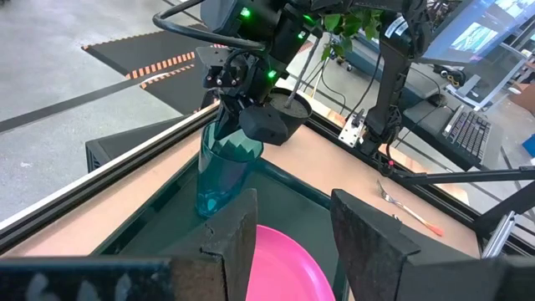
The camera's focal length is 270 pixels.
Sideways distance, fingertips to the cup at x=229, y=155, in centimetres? left 7.5 centimetres
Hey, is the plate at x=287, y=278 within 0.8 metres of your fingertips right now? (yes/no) yes
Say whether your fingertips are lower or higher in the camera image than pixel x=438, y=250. higher
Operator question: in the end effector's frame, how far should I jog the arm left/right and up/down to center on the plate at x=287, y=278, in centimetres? right 1.7 centimetres, then down 29.0 centimetres
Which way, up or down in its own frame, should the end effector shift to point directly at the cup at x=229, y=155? down
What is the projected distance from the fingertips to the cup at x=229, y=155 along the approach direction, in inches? 11.9 inches
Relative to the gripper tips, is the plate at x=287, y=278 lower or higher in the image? lower
